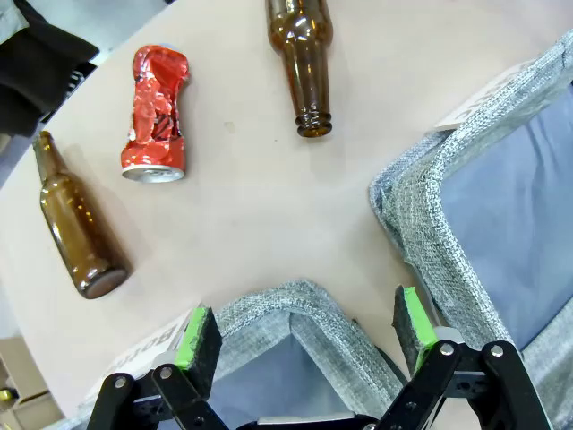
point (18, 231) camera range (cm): 31.4
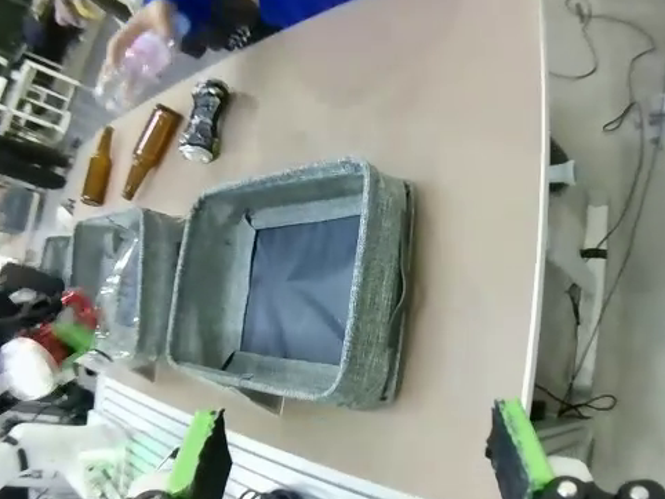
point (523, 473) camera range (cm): 10.2
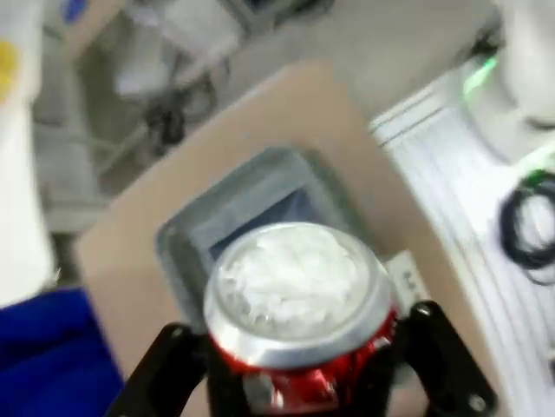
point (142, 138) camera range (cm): 160.0
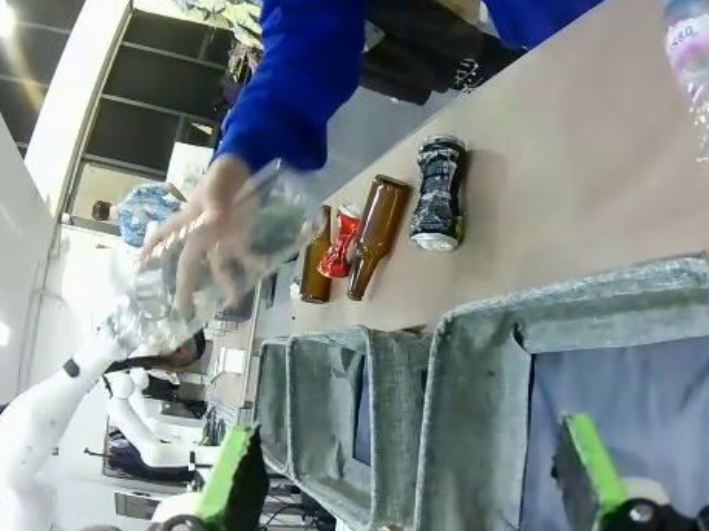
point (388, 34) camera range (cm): 128.7
